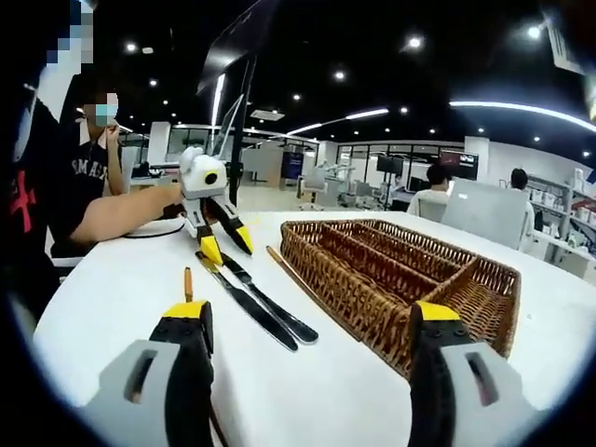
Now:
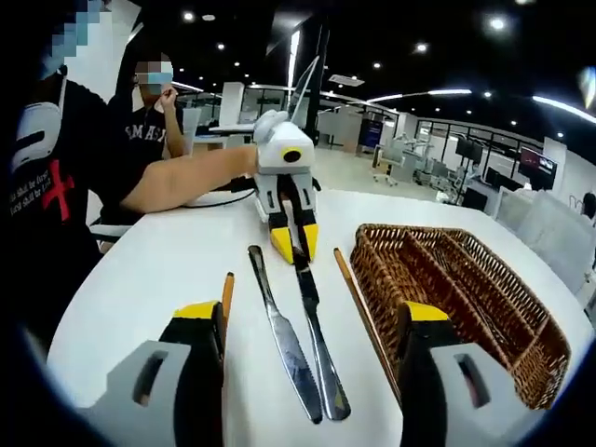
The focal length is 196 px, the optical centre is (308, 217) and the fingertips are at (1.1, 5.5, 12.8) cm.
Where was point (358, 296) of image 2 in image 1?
[290, 271]
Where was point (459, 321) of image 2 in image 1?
[381, 271]
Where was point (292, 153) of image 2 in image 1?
[211, 175]
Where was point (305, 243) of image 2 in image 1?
[242, 240]
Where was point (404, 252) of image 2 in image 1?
[324, 240]
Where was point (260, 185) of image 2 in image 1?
[187, 208]
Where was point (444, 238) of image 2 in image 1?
[358, 226]
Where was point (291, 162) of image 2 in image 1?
[211, 184]
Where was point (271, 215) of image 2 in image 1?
[198, 228]
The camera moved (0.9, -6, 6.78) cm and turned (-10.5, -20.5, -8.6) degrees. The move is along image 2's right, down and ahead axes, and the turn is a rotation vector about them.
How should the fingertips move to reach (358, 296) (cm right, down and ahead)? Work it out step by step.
Same point in image 1: (290, 271)
Lens distortion: too large to triangulate
Depth: about 20.5 cm
Right of the camera: about 5.7 cm
Down from the camera: about 9.1 cm
From the fingertips = (right, down, depth) - fingertips = (5.7, 9.1, 20.5) - (1.1, 5.5, 12.8) = (4.6, 3.6, 7.7) cm
Between the fingers? no
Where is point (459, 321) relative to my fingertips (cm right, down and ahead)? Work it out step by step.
Same point in image 1: (381, 271)
Lens distortion: too large to triangulate
Depth: about 13.8 cm
Right of the camera: about 16.0 cm
Down from the camera: about 11.1 cm
From the fingertips = (right, down, depth) - fingertips = (16.0, 11.1, 13.8) - (1.1, 5.5, 12.8) = (14.9, 5.6, 1.0) cm
Between the fingers? no
